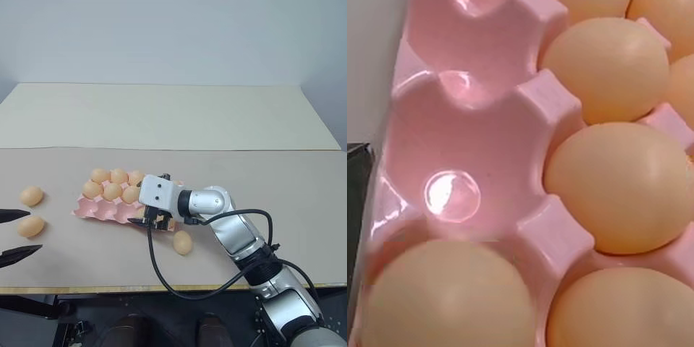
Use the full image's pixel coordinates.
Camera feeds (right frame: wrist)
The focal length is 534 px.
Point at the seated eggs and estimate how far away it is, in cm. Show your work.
Pixel: (446, 303)
Opposite edges: (364, 305), (533, 307)
Size in pixels = sqrt((533 - 364)^2 + (307 - 305)^2) = 169 px
Actual size: about 3.7 cm
Distance = focal length * actual size / size in pixels = 534 * 3.7 / 169 = 11.7 cm
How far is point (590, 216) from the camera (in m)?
0.142
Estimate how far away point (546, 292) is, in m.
0.131
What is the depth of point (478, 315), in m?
0.107
